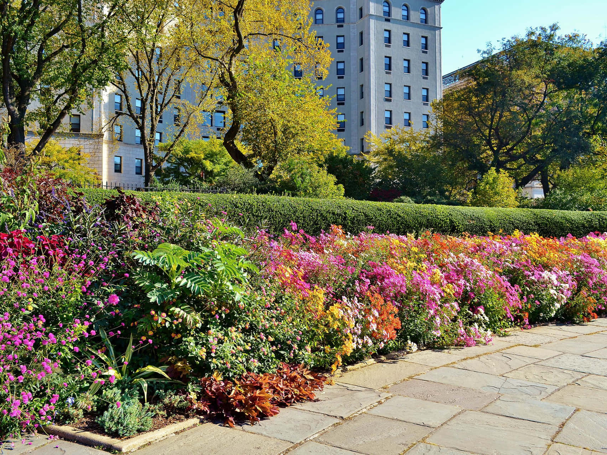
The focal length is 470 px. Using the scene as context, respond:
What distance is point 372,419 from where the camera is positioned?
3.36 meters

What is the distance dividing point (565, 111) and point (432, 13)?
28989 mm

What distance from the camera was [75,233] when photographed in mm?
4380

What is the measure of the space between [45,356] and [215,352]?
118cm

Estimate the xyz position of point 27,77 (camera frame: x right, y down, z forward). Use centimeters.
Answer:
(-893, -486, 1520)

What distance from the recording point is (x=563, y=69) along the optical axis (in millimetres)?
25719

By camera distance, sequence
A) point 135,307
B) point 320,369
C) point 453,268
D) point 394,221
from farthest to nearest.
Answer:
point 394,221 → point 453,268 → point 320,369 → point 135,307

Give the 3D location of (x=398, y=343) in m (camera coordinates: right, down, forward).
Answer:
(1.08, 1.32, 5.37)

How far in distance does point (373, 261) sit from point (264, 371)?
8.89ft

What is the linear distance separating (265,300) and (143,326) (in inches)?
45.6

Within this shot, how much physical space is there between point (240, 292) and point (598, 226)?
13.9 metres

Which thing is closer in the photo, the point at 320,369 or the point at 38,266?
the point at 38,266

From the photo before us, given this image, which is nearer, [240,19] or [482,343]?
[482,343]

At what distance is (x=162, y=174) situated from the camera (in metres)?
34.1

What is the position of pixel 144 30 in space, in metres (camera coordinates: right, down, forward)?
(-5.55, -6.88, 16.37)

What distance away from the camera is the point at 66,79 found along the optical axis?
50.9 ft

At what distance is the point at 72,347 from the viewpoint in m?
3.24

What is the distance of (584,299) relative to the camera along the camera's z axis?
763 cm

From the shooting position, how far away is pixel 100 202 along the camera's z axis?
6.39 metres

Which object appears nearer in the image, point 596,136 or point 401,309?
point 401,309

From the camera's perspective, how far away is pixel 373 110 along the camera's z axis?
46.3m

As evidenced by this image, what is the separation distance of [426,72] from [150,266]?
50021 mm

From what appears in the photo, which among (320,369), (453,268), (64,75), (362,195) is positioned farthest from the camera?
(362,195)
